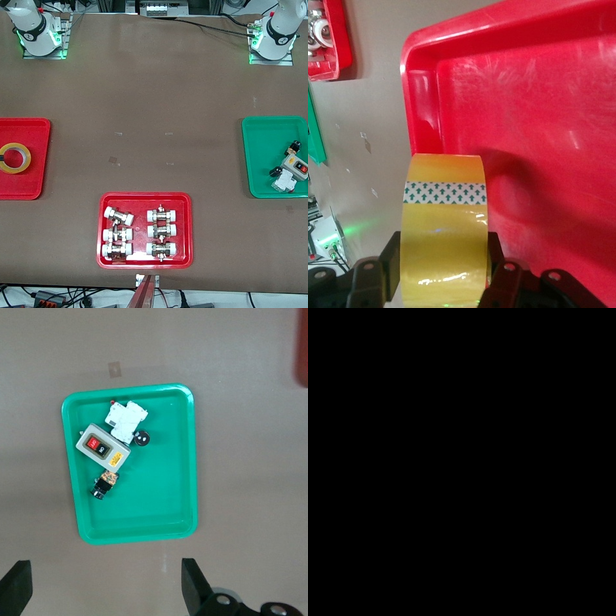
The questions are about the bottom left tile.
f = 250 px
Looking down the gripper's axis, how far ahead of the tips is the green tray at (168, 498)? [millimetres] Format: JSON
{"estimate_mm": 408}
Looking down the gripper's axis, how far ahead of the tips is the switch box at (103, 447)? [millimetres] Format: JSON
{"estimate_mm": 340}
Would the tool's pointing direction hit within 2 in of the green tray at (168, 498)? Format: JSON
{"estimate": false}
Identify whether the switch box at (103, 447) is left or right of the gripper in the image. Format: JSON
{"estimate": "left"}
